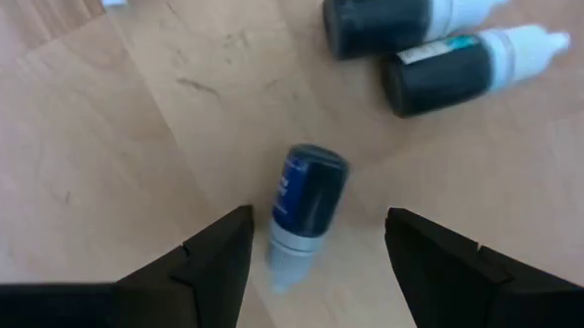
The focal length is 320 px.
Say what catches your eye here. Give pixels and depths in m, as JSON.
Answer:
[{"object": "small blue-labelled bottle", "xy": [305, 195], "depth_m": 0.094}]

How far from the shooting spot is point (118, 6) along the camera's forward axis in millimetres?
92

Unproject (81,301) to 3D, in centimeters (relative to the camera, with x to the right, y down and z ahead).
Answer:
(-2.4, 1.5, 3.5)

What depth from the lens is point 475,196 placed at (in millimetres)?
116

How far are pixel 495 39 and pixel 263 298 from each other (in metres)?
0.114

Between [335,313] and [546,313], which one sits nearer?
[546,313]

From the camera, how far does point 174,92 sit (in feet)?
0.327

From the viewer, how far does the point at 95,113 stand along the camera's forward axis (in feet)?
0.328

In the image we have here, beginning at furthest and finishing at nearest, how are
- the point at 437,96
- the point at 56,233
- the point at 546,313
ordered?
the point at 56,233, the point at 437,96, the point at 546,313

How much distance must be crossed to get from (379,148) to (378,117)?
1.1 centimetres

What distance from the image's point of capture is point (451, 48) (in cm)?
8.7

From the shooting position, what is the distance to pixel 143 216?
11.1 centimetres

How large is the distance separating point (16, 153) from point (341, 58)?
109 millimetres

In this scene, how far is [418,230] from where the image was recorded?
8.4 cm

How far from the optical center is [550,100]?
0.354 feet

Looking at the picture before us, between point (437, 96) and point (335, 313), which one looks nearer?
point (437, 96)

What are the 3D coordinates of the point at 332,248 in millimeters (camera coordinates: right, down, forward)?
(15, 32, 118)

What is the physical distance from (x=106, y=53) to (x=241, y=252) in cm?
7.3
